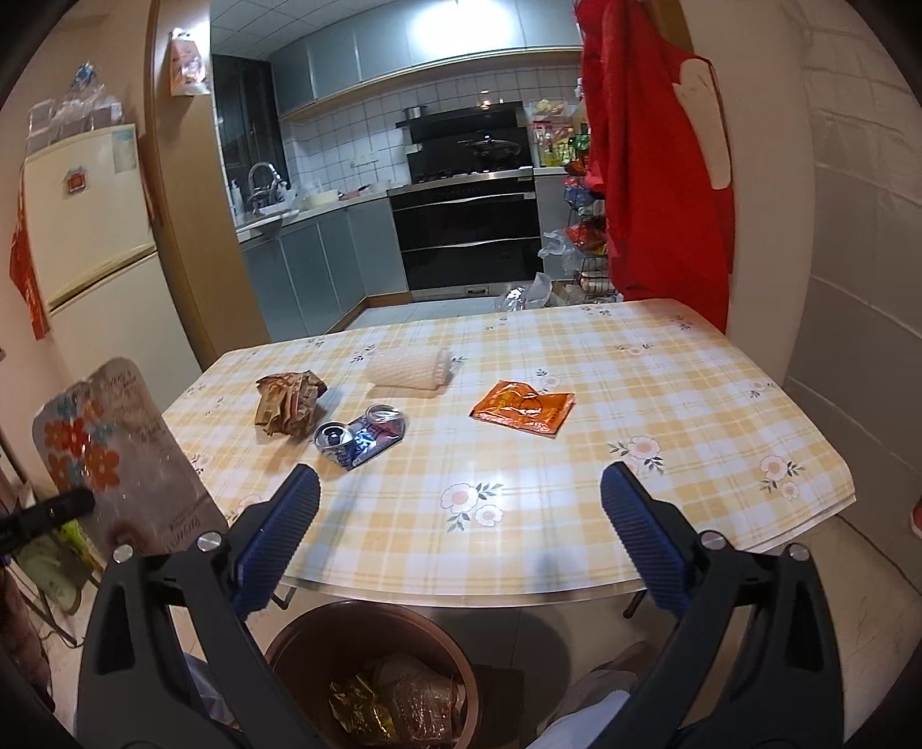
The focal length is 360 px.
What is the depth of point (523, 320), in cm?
70.8
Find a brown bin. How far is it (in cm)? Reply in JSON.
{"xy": [331, 640], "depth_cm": 34.6}
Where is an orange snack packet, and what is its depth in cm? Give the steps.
Pixel: (513, 404)
Endpoints: (484, 398), (566, 415)
Apparent span = √((566 - 484)² + (415 - 398)²) = 84 px
True span ≈ 11.3 cm
Distance = focal length × true span / apparent span = 360 × 11.3 / 84 = 48.4 cm
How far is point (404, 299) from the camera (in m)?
2.395
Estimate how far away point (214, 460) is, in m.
0.449
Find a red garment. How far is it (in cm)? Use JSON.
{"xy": [670, 224], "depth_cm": 58.1}
